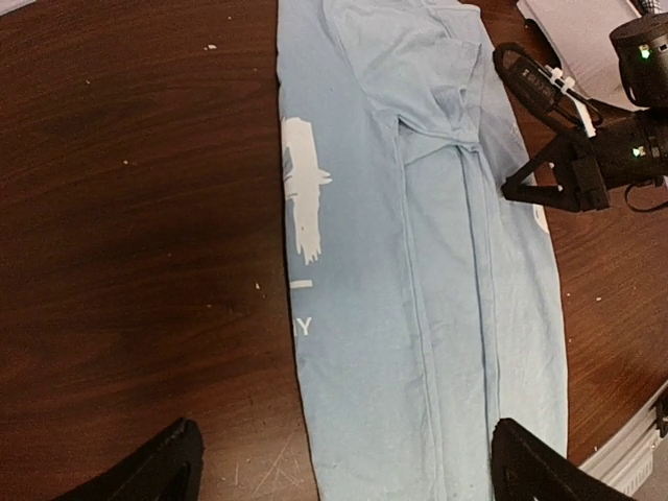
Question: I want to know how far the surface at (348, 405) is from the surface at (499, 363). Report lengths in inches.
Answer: About 5.6 inches.

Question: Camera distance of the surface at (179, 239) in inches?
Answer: About 9.7 inches.

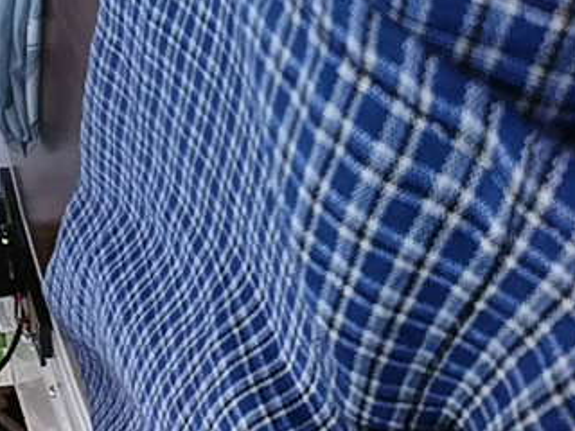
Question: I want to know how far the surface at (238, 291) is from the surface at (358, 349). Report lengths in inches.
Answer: About 1.9 inches.

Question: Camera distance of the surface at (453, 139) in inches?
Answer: About 2.7 inches.

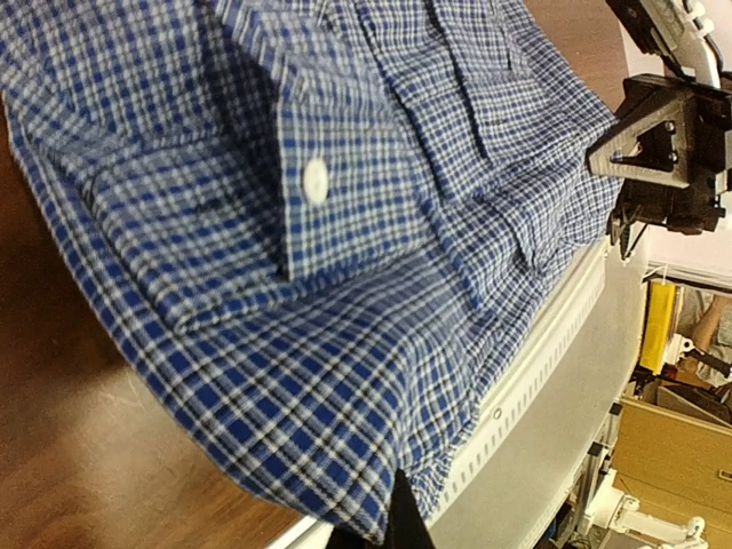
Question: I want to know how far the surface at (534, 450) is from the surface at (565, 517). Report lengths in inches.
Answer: About 23.2 inches.

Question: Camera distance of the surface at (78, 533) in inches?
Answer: About 4.3 inches.

